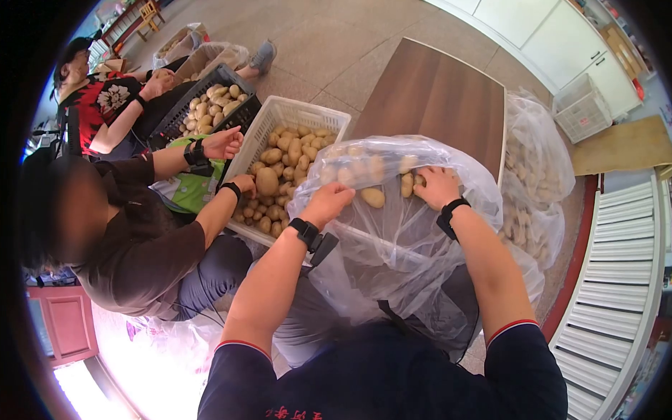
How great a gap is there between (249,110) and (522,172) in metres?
1.22

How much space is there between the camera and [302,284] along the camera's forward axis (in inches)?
17.98

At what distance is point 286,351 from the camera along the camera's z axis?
0.42 meters

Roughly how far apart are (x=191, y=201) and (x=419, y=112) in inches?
31.50

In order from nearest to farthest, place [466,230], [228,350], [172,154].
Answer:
1. [228,350]
2. [466,230]
3. [172,154]

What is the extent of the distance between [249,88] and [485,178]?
119.5 cm

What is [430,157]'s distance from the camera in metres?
0.50

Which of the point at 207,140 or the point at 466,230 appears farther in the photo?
the point at 207,140

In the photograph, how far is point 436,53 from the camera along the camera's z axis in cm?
70.8

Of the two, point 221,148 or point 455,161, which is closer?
point 455,161

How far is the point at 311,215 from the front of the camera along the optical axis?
1.316 ft

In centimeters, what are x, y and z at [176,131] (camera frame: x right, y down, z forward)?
(-77.0, -37.9, 79.6)

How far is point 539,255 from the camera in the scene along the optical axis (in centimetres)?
76.2

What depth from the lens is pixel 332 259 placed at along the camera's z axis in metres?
0.56

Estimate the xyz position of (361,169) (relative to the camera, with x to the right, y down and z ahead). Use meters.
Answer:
(0.067, -0.110, 0.585)

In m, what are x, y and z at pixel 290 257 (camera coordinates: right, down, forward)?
(-0.078, 0.079, 0.361)

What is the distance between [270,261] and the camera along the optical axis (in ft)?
1.17

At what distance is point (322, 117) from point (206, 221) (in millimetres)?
513

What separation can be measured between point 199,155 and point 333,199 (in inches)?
15.21

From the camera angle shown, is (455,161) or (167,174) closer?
(455,161)

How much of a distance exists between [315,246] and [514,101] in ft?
4.55

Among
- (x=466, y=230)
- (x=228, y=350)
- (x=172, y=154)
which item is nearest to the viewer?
(x=228, y=350)

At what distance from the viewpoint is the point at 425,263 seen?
57.2 centimetres
